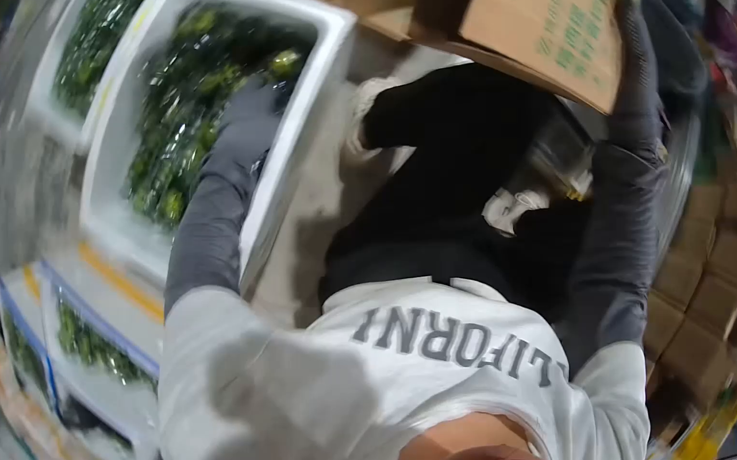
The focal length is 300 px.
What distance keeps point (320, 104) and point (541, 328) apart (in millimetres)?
622

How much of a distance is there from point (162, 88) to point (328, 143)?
1.303 ft

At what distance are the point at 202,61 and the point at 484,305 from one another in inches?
21.82

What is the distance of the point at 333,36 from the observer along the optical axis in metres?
0.354

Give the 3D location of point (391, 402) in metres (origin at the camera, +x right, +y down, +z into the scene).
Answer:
(0.015, 0.114, 0.171)

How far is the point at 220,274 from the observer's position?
323 mm

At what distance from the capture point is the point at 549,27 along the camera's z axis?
13.5 cm

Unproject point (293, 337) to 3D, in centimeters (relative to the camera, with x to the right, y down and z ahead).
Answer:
(-5.2, 7.5, 19.3)

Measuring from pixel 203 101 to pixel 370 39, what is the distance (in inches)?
15.50

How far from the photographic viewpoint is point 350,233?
43.2cm

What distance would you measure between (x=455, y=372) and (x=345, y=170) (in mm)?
537

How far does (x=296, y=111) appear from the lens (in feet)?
1.228

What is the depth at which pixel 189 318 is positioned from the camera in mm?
209

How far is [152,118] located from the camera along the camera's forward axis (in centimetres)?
42.4

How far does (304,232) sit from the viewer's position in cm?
70.0

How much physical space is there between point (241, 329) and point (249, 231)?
0.737 feet

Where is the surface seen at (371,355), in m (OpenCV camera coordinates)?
(0.002, 0.086, 0.191)

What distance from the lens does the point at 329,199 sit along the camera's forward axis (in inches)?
27.34
